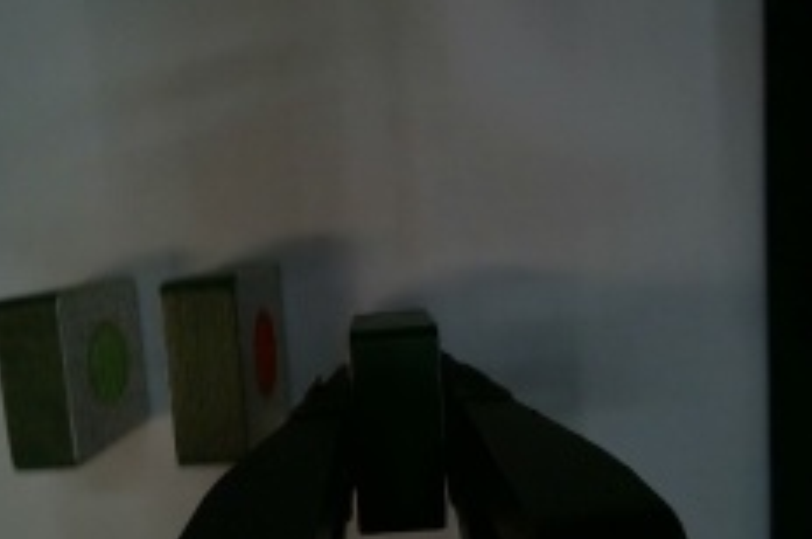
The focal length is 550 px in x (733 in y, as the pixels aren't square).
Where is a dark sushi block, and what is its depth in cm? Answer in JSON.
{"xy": [393, 407], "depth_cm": 10.4}
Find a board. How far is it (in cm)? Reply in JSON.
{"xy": [547, 127], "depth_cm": 15.7}
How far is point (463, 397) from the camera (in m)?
0.114
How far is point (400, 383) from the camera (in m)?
0.104
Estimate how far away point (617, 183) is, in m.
0.155
